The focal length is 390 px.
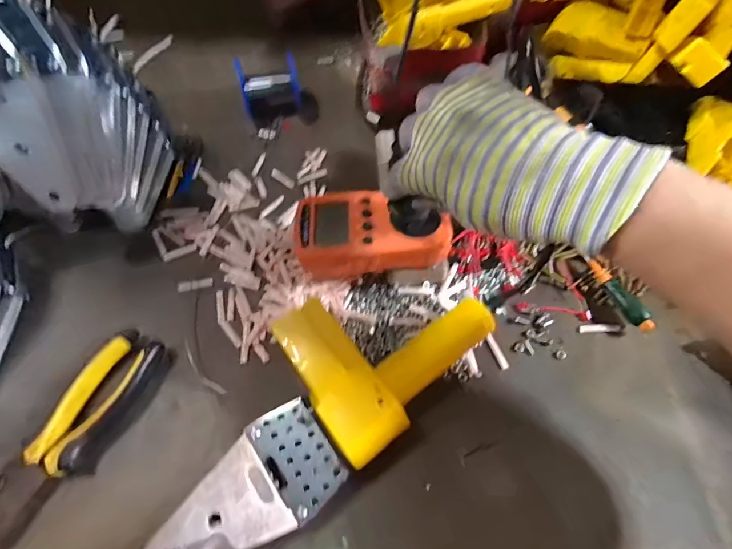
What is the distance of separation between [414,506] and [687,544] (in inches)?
7.37

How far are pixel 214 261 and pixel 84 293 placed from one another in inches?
4.57

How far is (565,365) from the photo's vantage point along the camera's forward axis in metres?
0.332

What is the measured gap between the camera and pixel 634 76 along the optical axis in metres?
0.446

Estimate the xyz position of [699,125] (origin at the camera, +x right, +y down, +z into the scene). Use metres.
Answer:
(0.372, -0.166, 0.432)

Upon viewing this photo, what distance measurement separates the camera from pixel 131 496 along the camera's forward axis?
0.912 ft

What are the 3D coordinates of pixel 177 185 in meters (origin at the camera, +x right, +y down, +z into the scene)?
(-0.200, -0.095, 0.410)

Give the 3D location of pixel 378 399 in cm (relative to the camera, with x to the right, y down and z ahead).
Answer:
(0.9, 8.4, 26.0)

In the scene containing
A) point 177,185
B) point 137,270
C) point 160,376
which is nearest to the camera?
point 160,376

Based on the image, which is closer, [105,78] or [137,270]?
[105,78]

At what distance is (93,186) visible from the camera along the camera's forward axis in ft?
1.030

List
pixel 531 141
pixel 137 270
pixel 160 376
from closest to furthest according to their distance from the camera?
1. pixel 531 141
2. pixel 160 376
3. pixel 137 270

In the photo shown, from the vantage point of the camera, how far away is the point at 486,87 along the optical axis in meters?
0.232

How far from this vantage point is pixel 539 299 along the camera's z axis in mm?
365

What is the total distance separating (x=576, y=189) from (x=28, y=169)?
14.36 inches

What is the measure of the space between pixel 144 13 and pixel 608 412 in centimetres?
85.1

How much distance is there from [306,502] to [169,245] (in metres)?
0.263

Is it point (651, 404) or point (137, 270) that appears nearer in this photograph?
point (651, 404)

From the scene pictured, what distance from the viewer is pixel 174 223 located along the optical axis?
38.9 centimetres

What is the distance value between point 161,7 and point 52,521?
74.9cm

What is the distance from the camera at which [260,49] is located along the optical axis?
553 mm

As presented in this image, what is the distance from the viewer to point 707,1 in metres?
0.376

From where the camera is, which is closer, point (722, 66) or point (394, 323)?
point (394, 323)
